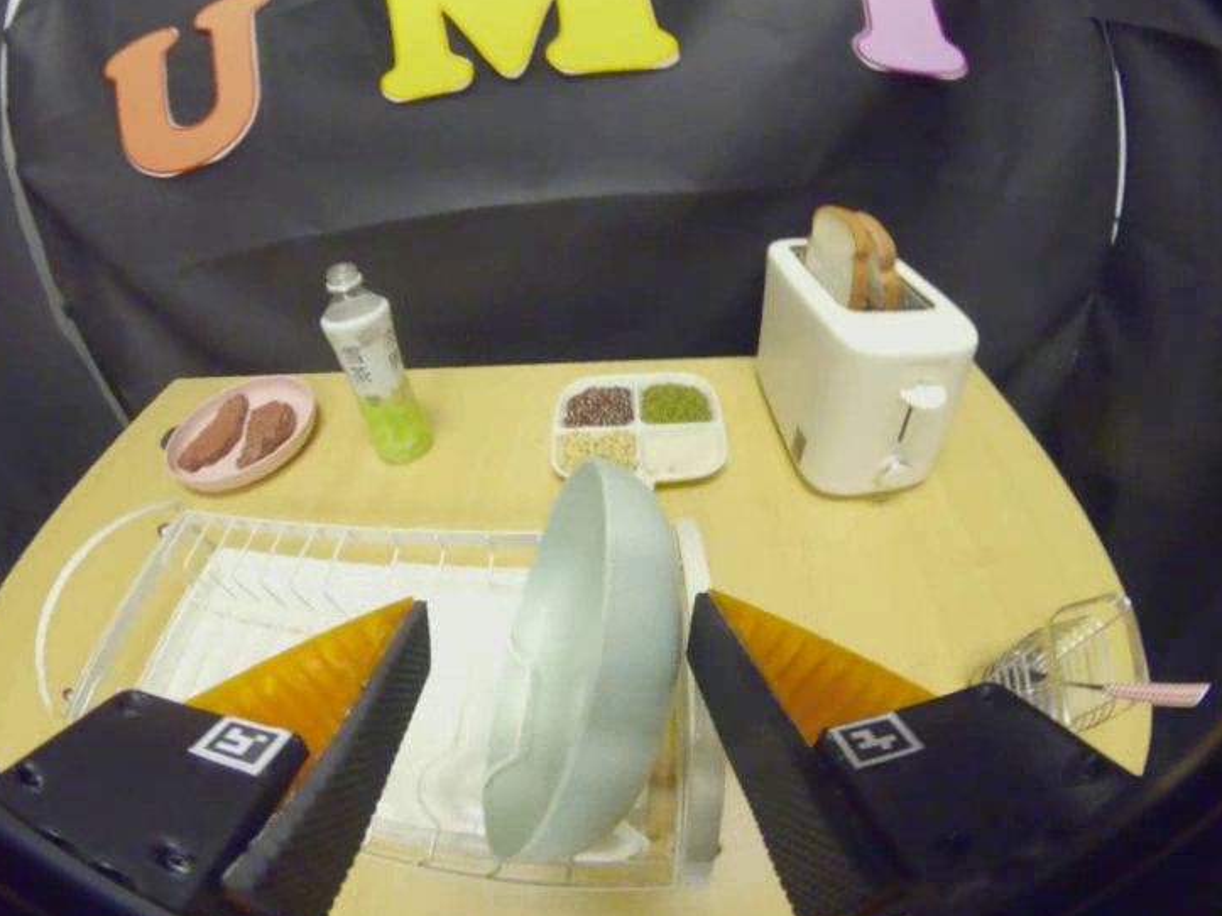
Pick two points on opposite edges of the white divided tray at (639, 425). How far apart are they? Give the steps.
Real span ≈ 17.8 cm
Edges: (551, 429), (727, 429)
Apparent span = 727 − 551 = 176 px
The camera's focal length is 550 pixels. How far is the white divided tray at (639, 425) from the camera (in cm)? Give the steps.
Depth = focal length × real span / apparent span = 550 × 17.8 / 176 = 55.6 cm
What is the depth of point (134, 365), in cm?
74.9
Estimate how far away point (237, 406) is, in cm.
60.3
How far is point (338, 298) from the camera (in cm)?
43.3
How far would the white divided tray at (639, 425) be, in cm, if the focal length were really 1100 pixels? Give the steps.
Depth = focal length × real span / apparent span = 1100 × 17.8 / 176 = 111.2 cm
